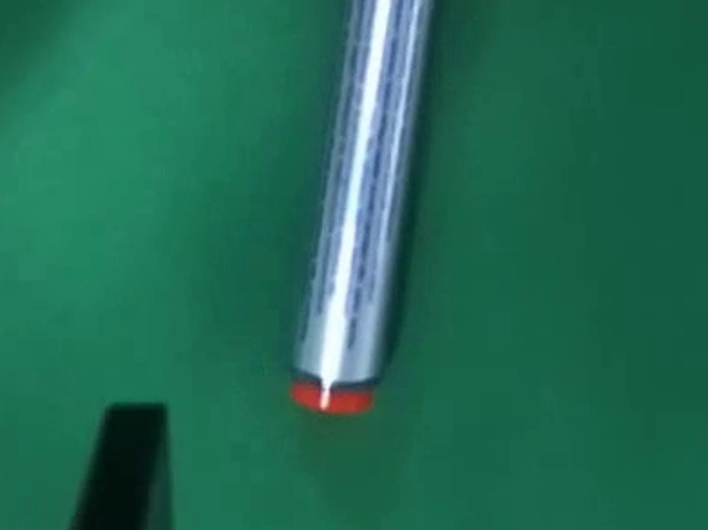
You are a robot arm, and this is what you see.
Tell me the distance between the camera and the marker at pixel <379, 96>. A rough figure will do. (Use "unknown" if it's out of view.)
approximately 24 cm
